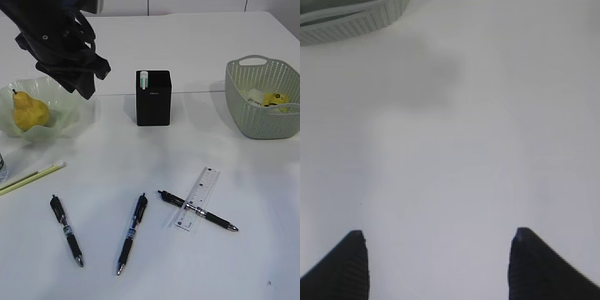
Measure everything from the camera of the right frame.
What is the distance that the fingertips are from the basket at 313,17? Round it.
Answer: about 7 in
